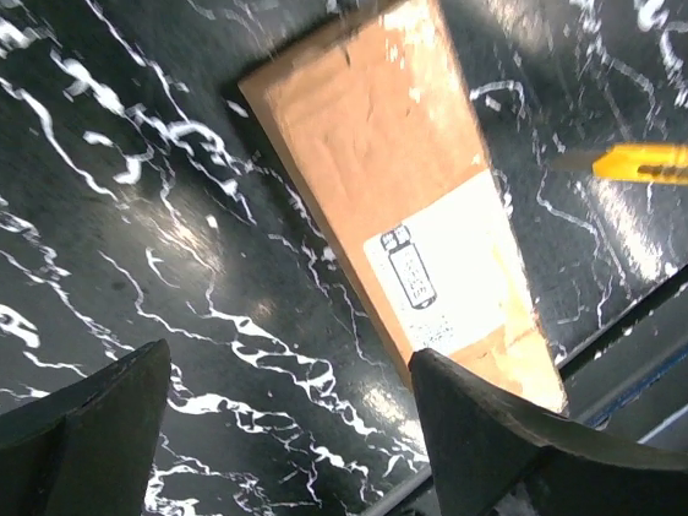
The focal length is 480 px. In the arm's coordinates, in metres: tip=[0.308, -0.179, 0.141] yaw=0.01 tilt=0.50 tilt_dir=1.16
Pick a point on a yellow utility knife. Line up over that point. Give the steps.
Yellow utility knife: at (646, 163)
Where the gripper would land: (243, 235)
Gap right in the image ~ 0.171 m
Gap up in the image ~ 0.049 m
Image right, in the arm's axes = (cos(yaw), sin(yaw)) = (cos(0.01), sin(0.01)) = (1.000, 0.010)
Image up, in the arm's axes = (-sin(yaw), cos(yaw)) = (-0.010, 1.000)
Move = gap right * image right + gap up * image up = 0.171 * (1.000, 0.010) + 0.049 * (-0.010, 1.000) = (0.171, 0.051) m
Target = tip + move = (0.308, -0.179) + (0.171, 0.051) = (0.479, -0.128) m
Length of the move = sqrt(0.171**2 + 0.051**2) = 0.178 m
Lined up before the move (within 0.02 m)? 0.178 >= 0.02, so no
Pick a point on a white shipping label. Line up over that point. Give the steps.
White shipping label: at (442, 280)
Where the gripper would land: (243, 235)
Gap right in the image ~ 0.081 m
Gap up in the image ~ -0.003 m
Image right, in the arm's axes = (cos(yaw), sin(yaw)) = (cos(0.01), sin(0.01)) = (1.000, 0.010)
Image up, in the arm's axes = (-sin(yaw), cos(yaw)) = (-0.010, 1.000)
Move = gap right * image right + gap up * image up = 0.081 * (1.000, 0.010) + (-0.003) * (-0.010, 1.000) = (0.081, -0.002) m
Target = tip + move = (0.308, -0.179) + (0.081, -0.002) = (0.389, -0.181) m
Length of the move = sqrt(0.081**2 + (-0.002)**2) = 0.081 m
Lined up before the move (within 0.02 m)? 0.081 >= 0.02, so no
